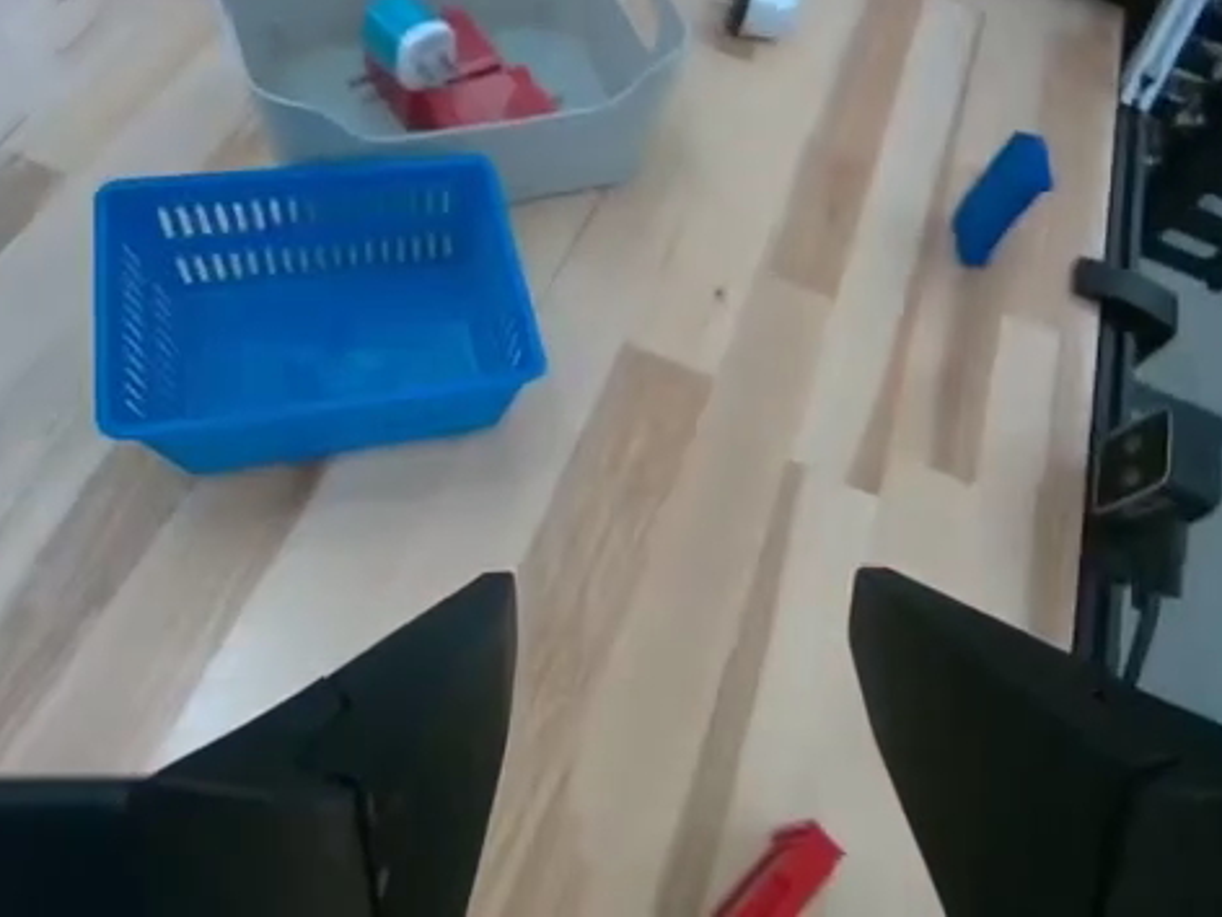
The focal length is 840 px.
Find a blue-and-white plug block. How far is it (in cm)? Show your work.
Position in the image: (1013, 182)
Edges: (958, 245), (1045, 147)
Span in the image = √((1045 − 958)² + (245 − 147)²) = 131 px
True span ≈ 6.4 cm
Distance = focal length × true span / span in the image = 840 × 6.4 / 131 = 41.0 cm
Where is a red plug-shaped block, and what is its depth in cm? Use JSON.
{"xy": [806, 866], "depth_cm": 27.3}
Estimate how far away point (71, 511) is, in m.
0.318
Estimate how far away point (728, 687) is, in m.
0.331
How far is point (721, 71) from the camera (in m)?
0.498
